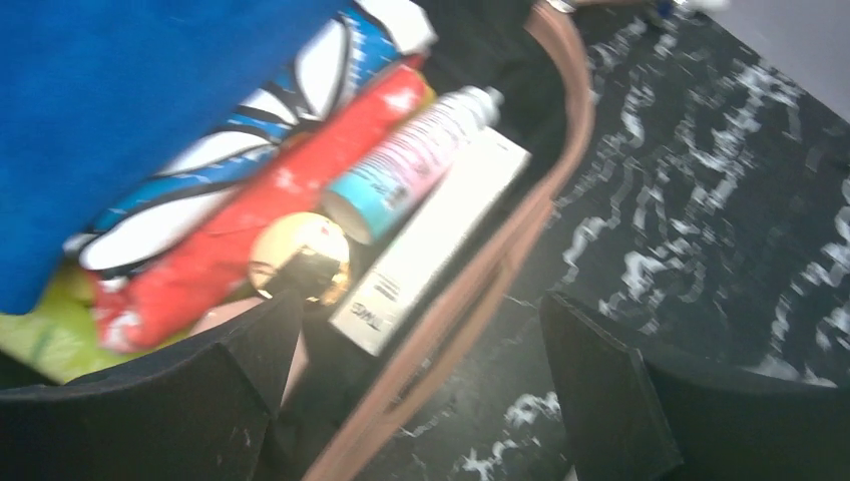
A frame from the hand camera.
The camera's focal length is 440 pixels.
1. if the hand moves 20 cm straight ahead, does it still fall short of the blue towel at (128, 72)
No
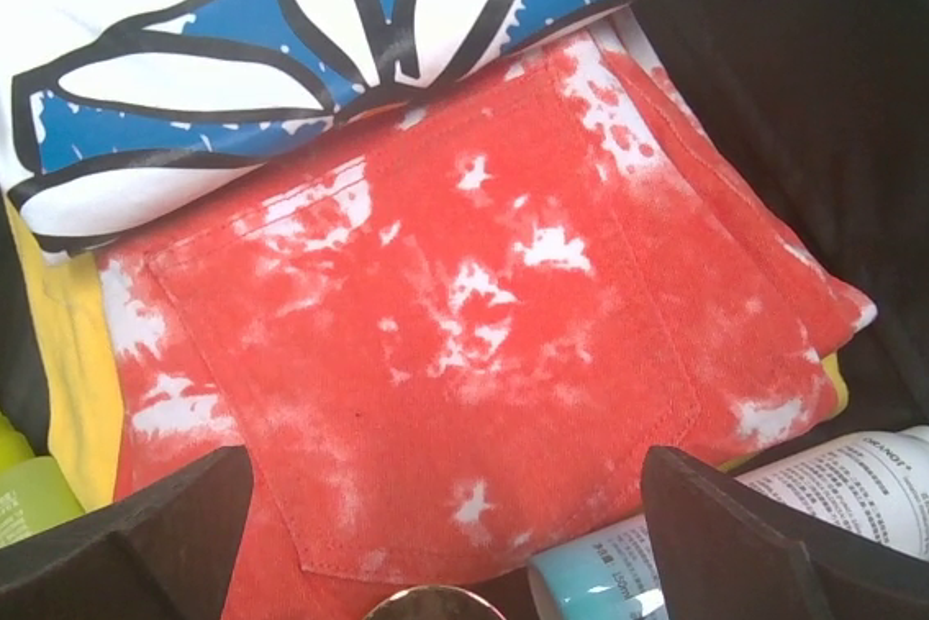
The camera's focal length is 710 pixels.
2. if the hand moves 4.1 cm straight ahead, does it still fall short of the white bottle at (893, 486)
No
